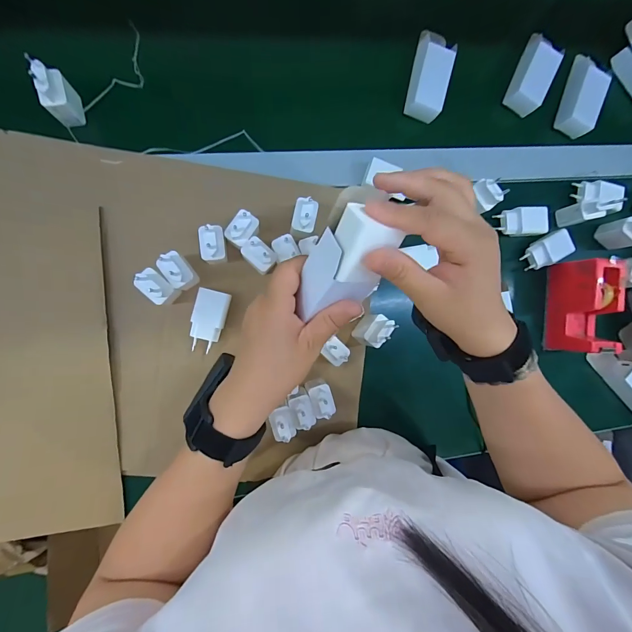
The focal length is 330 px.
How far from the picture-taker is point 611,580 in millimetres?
155

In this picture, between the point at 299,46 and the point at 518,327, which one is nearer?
the point at 518,327

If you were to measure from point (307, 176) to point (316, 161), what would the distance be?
0.078 ft

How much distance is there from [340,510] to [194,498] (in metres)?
0.129

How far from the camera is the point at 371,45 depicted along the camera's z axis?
0.710 meters

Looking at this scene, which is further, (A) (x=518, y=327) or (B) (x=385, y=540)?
(A) (x=518, y=327)

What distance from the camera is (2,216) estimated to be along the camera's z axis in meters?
0.445

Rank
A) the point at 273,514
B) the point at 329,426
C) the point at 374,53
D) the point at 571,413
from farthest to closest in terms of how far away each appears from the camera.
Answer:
the point at 374,53 → the point at 329,426 → the point at 571,413 → the point at 273,514

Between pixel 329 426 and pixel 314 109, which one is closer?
pixel 329 426

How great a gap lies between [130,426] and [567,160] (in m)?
0.852

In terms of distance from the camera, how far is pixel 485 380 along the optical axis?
9.70 inches

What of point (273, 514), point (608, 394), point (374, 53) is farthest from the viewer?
point (374, 53)

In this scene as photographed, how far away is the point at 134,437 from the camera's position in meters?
0.420

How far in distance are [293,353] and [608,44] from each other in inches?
28.74

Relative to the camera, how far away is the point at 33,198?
0.480m

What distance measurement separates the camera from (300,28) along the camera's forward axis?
719 millimetres

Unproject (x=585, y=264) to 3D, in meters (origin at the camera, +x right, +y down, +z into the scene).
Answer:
(0.373, -0.072, 0.460)

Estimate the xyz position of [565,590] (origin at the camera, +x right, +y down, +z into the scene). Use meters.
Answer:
(0.112, 0.123, 0.149)

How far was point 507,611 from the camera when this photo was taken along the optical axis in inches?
5.67

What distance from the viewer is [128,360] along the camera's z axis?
0.417 metres

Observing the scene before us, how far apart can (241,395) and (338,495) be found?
98 millimetres

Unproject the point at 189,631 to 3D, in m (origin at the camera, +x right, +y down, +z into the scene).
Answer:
(-0.059, 0.149, 0.157)

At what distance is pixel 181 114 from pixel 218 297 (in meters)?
0.517
